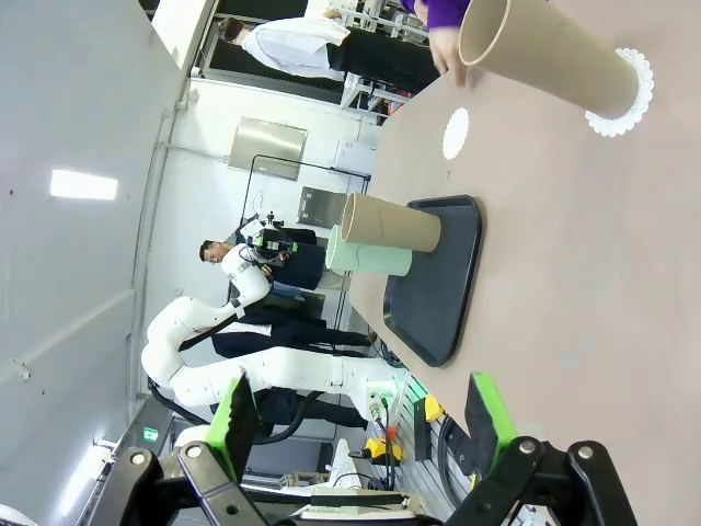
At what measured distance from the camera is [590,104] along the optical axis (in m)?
0.287

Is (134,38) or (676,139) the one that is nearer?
(676,139)

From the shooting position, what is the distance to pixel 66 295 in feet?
7.824

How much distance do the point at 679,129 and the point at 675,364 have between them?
0.180 m

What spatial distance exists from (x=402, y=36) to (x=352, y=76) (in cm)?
54.0

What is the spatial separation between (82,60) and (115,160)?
3.522 feet

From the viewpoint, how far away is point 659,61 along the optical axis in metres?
0.235

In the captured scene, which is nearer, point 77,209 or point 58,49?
point 58,49

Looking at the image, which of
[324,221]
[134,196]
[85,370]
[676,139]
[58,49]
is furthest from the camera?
[324,221]

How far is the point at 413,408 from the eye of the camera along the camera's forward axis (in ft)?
3.197

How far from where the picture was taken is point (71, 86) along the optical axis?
1.856 m

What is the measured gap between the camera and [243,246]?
3.711 feet

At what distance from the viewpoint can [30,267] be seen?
1859 mm

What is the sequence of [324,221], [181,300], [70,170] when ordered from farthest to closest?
[324,221], [70,170], [181,300]

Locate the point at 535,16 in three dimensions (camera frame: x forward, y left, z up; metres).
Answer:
(0.223, -0.129, 0.184)

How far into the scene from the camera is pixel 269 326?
11.318ft

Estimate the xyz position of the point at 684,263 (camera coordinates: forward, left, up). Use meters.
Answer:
(0.217, -0.237, 0.007)

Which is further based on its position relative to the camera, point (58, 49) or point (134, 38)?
point (134, 38)

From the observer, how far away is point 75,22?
1.603 metres

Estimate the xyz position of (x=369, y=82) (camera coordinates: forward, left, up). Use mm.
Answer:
(3012, -114, 1567)

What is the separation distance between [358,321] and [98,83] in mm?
3454

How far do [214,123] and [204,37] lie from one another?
108.2 centimetres

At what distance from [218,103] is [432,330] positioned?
427.6 cm
